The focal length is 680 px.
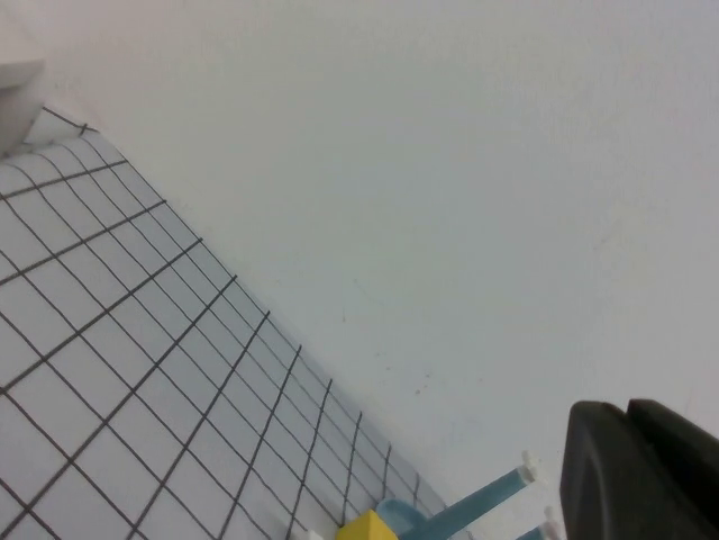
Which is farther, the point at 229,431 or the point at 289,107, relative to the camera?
the point at 289,107

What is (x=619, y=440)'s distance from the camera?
9.7cm

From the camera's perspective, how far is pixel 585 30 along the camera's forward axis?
1.822ft

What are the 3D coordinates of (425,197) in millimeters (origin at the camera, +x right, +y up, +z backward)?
(57, 72, -616)

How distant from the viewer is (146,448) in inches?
15.08

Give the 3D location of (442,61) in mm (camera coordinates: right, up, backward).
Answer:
(67, 180, -571)

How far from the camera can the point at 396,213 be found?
2.046 feet

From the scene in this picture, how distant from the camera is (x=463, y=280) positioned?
2.110ft

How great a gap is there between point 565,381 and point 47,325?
0.482 meters

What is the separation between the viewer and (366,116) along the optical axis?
593 millimetres

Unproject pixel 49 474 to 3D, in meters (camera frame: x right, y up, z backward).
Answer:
(-0.142, -0.090, -0.313)

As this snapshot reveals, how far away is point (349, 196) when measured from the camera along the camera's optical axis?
2.038 ft

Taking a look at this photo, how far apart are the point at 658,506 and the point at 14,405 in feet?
1.021

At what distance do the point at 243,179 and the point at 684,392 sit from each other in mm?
469

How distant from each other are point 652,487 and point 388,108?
0.533 metres

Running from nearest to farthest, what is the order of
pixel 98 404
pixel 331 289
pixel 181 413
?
1. pixel 98 404
2. pixel 181 413
3. pixel 331 289

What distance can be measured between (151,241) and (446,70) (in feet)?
0.924

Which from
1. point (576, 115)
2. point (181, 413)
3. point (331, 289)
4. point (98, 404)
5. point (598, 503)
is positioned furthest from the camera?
point (331, 289)

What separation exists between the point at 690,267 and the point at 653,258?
3.4 cm

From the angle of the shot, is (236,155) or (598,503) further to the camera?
(236,155)

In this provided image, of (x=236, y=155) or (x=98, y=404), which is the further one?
(x=236, y=155)

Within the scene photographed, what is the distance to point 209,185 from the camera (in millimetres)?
627

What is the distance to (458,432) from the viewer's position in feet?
2.315
